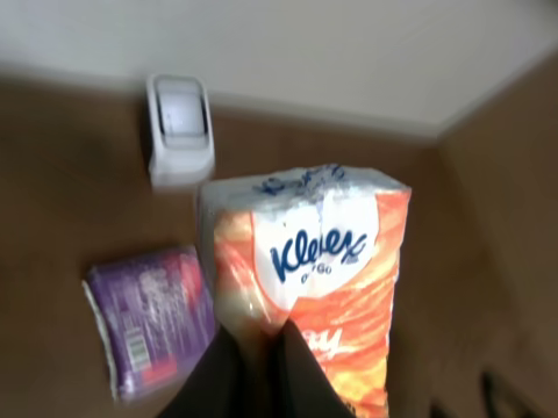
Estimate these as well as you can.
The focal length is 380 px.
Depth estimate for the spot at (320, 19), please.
56 cm from the camera.
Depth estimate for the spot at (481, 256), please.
93 cm from the camera.
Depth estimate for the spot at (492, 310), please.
85 cm from the camera.
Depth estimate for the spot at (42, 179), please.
45 cm from the camera.
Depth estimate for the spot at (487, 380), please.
74 cm from the camera.
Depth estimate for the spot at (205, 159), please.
53 cm from the camera.
